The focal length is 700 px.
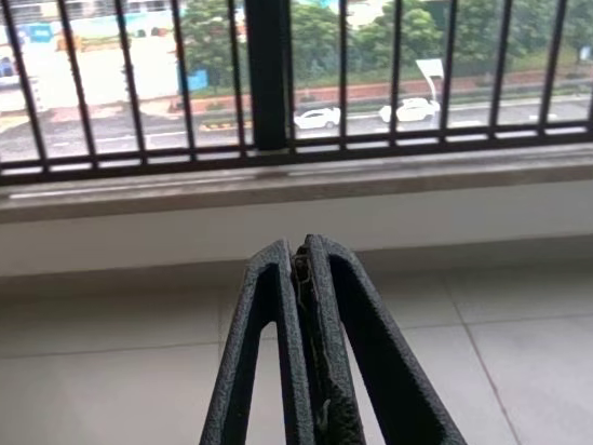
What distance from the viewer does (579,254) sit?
1909 mm

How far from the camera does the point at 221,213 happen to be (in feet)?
5.63

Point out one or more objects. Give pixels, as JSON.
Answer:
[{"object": "barred window", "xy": [373, 28]}]

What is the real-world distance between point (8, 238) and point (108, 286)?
0.911 ft

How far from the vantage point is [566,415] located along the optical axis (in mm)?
1460

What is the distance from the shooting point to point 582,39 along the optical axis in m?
1.75

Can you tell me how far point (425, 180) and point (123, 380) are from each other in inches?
33.87

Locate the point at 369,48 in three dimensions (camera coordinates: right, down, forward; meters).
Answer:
(0.167, -0.408, 1.702)

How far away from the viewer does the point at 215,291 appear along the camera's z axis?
1787 millimetres

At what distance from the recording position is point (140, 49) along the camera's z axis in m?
1.64

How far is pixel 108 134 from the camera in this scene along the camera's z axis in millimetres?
1732

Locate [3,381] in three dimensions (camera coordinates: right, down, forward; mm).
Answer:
(-667, 362, 1510)

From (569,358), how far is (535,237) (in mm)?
381

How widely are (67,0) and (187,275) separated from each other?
0.71m

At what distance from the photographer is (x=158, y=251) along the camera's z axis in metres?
1.75
